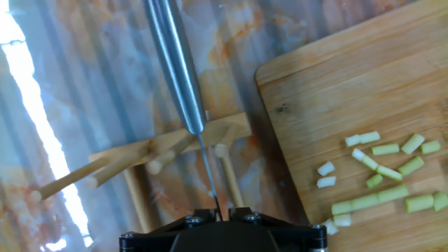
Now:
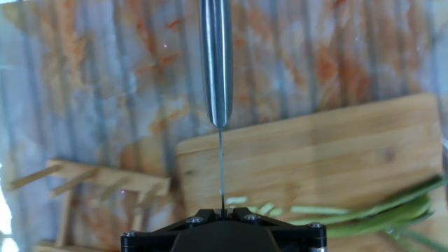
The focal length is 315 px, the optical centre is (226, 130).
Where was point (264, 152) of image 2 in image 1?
[397, 56]
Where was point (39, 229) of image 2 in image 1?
[97, 215]
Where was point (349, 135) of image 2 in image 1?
out of view
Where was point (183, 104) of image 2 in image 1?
[253, 12]
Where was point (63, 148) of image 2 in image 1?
[104, 106]
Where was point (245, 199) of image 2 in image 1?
[376, 135]
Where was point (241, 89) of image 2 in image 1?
out of view
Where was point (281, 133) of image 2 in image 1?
[422, 20]
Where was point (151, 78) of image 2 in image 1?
out of view
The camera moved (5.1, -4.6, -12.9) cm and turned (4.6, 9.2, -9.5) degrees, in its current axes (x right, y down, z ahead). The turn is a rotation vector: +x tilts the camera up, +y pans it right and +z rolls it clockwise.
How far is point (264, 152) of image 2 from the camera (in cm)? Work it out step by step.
Same point in image 1: (397, 56)
Lens distortion: small
With the camera's turn undone = (397, 56) rotated by (-4.6, -9.2, 9.5) degrees = (342, 109)
Disparity in x = 342 - 264 = 78 px
Pixels from centre = 342 - 226 = 116 px
Depth = (focal length · move right - pixels from centre · move ahead) / disparity = (315 · 5.1 - 116 · (-12.9)) / 78 = (1606.5 - (-1496.4)) / 78 = 3102.9 / 78 = 39.8 cm
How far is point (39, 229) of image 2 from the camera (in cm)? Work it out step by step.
Same point in image 1: (97, 215)
Lens distortion: small
With the camera's turn undone = (97, 215) rotated by (-4.6, -9.2, 9.5) degrees = (13, 222)
Disparity in x = 13 - 39 = -26 px
Pixels from centre = 13 - 226 = -213 px
Depth = (focal length · move right - pixels from centre · move ahead) / disparity = (315 · 5.1 - (-213) · (-12.9)) / (-26) = (1606.5 - 2747.7) / (-26) = -1141.2 / (-26) = 43.9 cm
